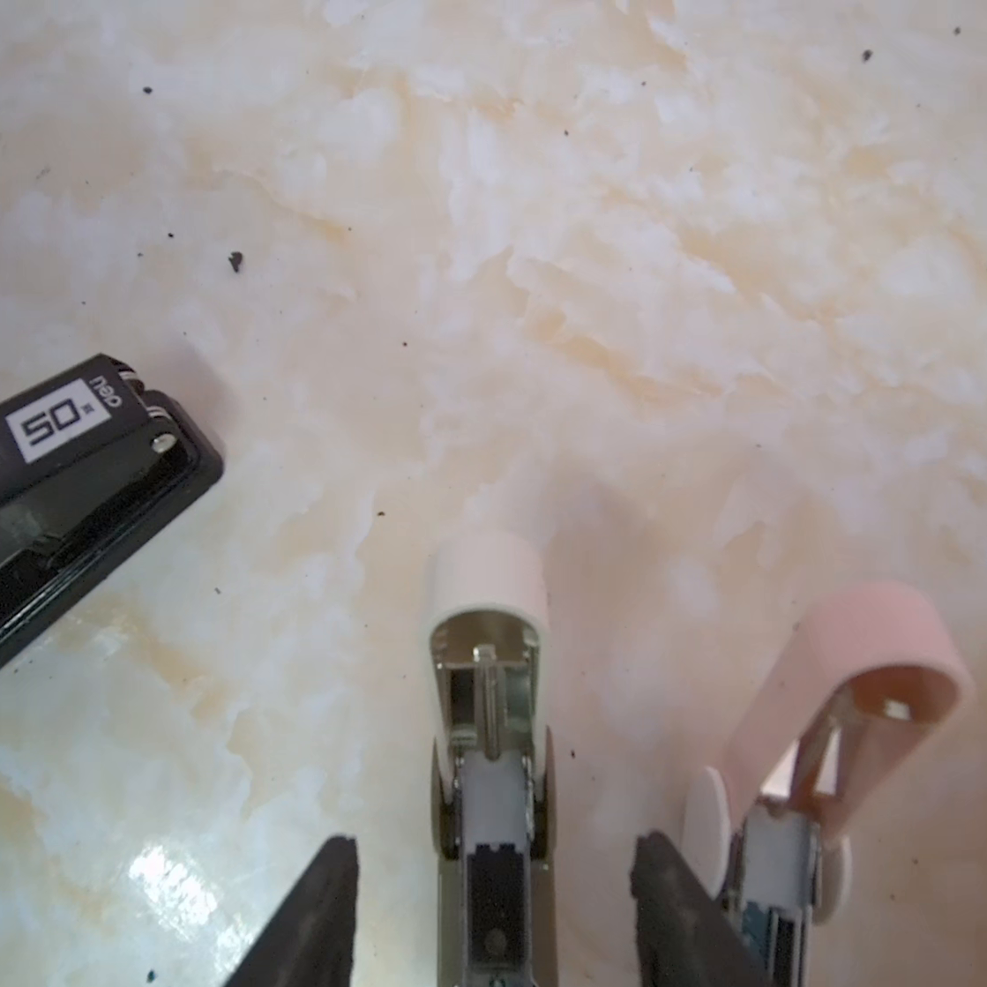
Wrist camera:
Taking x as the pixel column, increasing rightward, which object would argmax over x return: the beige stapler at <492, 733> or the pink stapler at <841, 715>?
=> the pink stapler
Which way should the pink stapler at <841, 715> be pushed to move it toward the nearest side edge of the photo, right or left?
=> right
